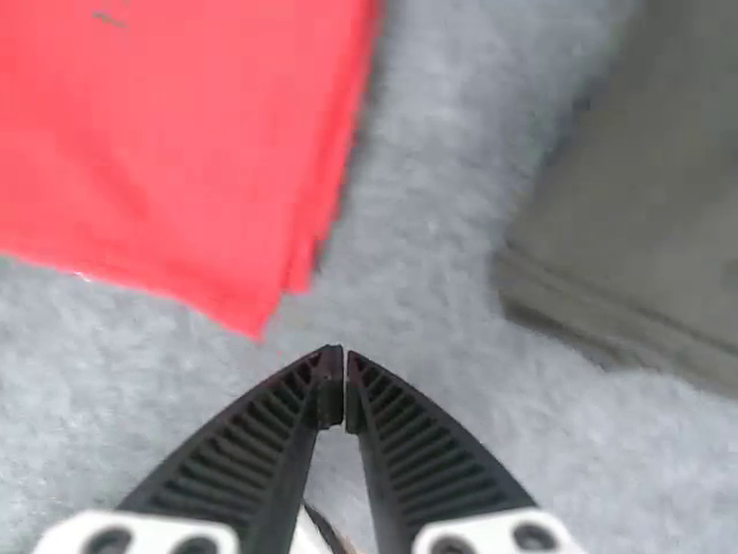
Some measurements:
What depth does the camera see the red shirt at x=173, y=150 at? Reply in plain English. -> 21.2 cm from the camera.
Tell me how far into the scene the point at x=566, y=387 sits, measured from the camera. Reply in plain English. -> It's 26.1 cm away.
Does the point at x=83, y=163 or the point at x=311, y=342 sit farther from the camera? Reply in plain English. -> The point at x=311, y=342 is the farther one.
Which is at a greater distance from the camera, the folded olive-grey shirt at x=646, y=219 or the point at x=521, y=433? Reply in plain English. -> I'd go with the point at x=521, y=433.
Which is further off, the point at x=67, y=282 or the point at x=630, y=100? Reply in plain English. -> The point at x=67, y=282 is farther.
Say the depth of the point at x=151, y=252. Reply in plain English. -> About 22.8 cm.
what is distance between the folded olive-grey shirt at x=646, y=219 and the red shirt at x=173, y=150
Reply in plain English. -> They're about 19.6 cm apart.
